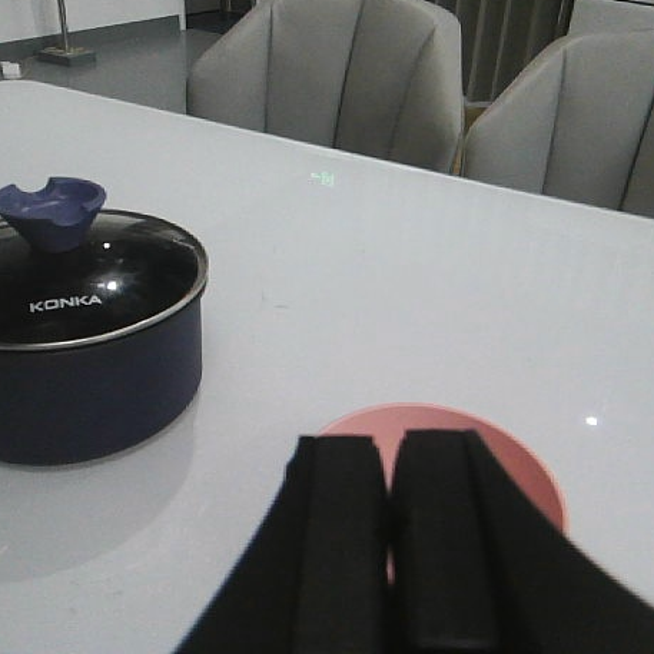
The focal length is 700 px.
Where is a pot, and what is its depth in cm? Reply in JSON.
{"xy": [59, 331], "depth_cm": 37.5}
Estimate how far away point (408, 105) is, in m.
1.136
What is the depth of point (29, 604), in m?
0.338
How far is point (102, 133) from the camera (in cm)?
92.1
